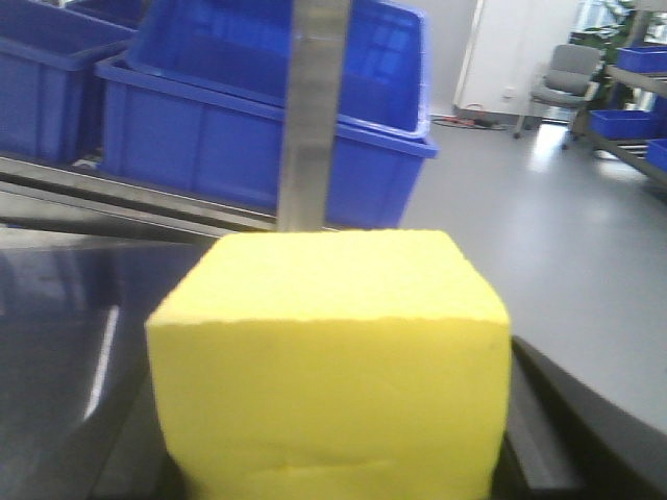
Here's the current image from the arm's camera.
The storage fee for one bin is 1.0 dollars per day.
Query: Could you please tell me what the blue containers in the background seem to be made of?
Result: They seem to be made of plastic.
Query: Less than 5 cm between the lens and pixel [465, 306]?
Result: Nope.
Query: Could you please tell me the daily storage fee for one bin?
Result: 1.0 dollars
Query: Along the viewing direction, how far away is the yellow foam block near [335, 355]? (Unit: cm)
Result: 7.5 cm.
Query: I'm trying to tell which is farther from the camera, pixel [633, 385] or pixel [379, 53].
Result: Pixel [633, 385].
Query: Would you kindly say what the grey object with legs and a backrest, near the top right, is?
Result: It is a chair.
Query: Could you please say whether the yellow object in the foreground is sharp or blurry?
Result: It is blurry.
